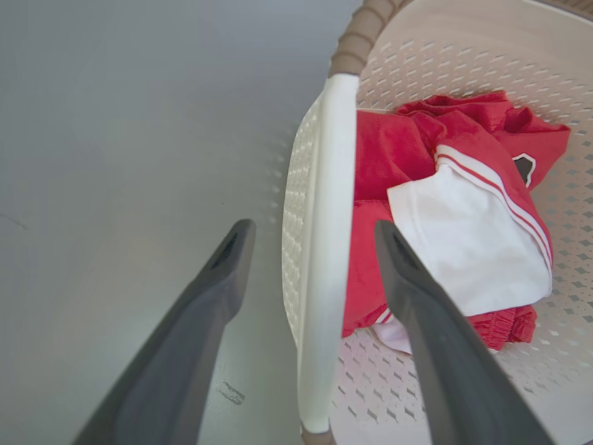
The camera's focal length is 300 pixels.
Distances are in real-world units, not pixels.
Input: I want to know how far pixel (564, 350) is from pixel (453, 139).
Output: about 18 centimetres
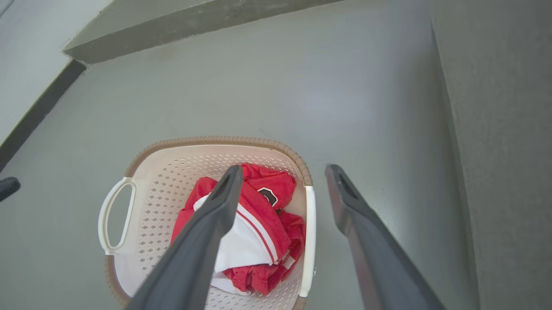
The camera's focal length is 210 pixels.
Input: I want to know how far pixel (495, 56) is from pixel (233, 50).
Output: about 49 centimetres
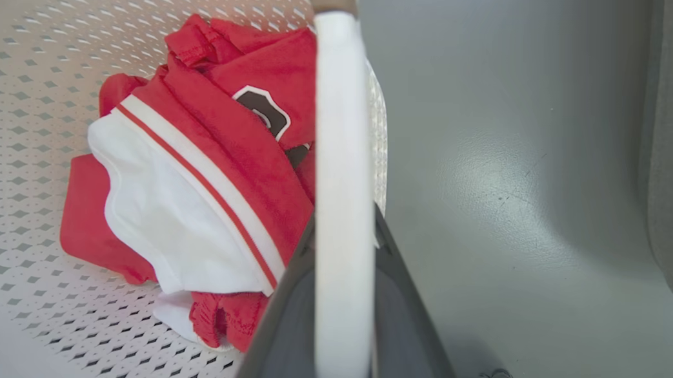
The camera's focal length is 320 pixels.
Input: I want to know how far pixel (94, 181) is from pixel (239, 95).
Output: about 11 centimetres
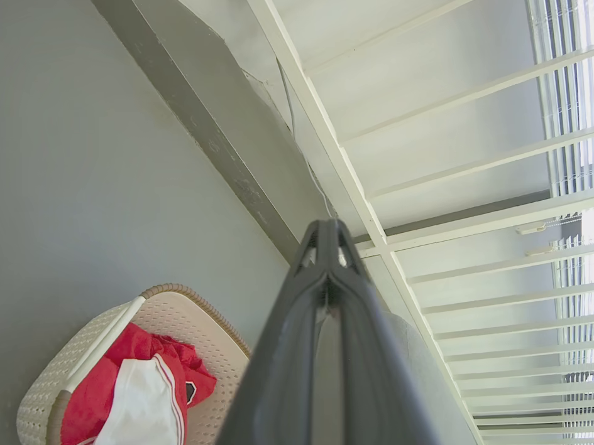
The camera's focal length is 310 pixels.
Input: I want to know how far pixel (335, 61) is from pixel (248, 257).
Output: about 49 centimetres
